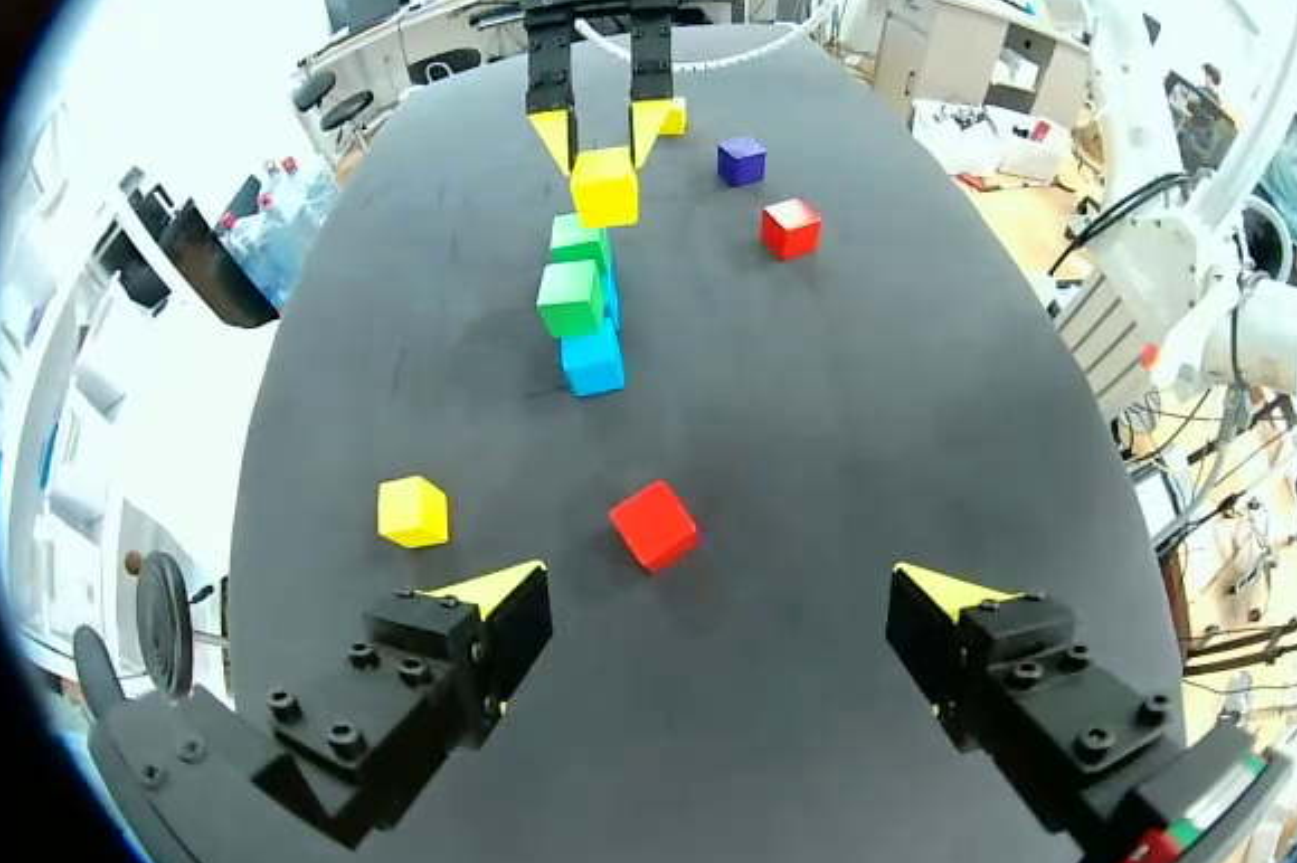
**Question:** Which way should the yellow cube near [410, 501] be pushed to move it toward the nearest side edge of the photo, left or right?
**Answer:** Left

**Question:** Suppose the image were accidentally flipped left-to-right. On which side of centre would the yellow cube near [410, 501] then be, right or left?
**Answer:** Right

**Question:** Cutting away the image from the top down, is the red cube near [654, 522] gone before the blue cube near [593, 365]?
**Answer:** No

